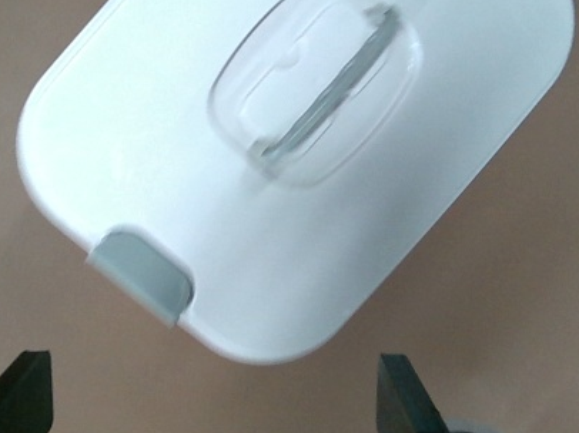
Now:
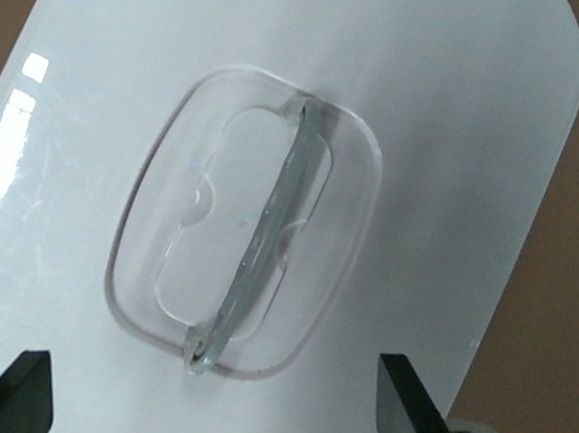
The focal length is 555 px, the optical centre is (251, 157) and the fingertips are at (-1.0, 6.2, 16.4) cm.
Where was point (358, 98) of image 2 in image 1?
[420, 20]
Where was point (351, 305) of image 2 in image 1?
[368, 160]
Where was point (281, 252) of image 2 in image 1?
[334, 108]
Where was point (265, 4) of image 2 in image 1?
out of view
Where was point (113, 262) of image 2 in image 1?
[218, 79]
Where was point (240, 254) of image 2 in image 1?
[313, 97]
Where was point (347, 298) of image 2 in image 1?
[367, 154]
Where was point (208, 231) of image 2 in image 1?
[291, 77]
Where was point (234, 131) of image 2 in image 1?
[329, 15]
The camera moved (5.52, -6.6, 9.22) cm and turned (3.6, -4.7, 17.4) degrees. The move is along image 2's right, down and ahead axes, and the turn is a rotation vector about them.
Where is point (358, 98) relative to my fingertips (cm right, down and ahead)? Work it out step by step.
In image 1: (420, 20)
Lens distortion: small
Without the rotation = (420, 20) rotated by (-3.6, 4.7, -17.4) degrees = (423, 2)
Disparity in y = 2 - 98 = -96 px
Pixels from centre = 2 - 157 = -155 px
Depth = (focal length * move down - pixels from centre * move ahead) / disparity = (555 * (-6.6) - (-155) * 9.22) / (-96) = (-3663 - (-1429.1)) / (-96) = -2233.9 / (-96) = 23.3 cm
Right of the camera = (x - centre x) * depth / focal length = (358 - 251) * 23.3 / 555 = 4.5 cm
Down from the camera = (y - centre y) * depth / focal length = (98 - 157) * 23.3 / 555 = -2.5 cm
From the fingertips = (right, down, depth) - fingertips = (4.5, -2.5, 23.3) - (-1.0, 6.2, 16.4) = (5.5, -8.7, 6.9) cm
Between the fingers? no
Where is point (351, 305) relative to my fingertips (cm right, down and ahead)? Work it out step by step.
In image 1: (368, 160)
Lens distortion: small
Without the rotation = (368, 160) rotated by (-3.6, 4.7, -17.4) degrees = (417, 152)
Disparity in y = 152 - 305 = -153 px
Pixels from centre = 152 - 157 = -5 px
Depth = (focal length * move down - pixels from centre * move ahead) / disparity = (555 * (-6.6) - (-5) * 9.22) / (-153) = (-3663 - (-46.1)) / (-153) = -3616.9 / (-153) = 23.6 cm
Right of the camera = (x - centre x) * depth / focal length = (351 - 251) * 23.6 / 555 = 4.3 cm
Down from the camera = (y - centre y) * depth / focal length = (305 - 157) * 23.6 / 555 = 6.3 cm
From the fingertips = (right, down, depth) - fingertips = (4.3, 6.3, 23.6) - (-1.0, 6.2, 16.4) = (5.3, 0.1, 7.2) cm
Between the fingers? no
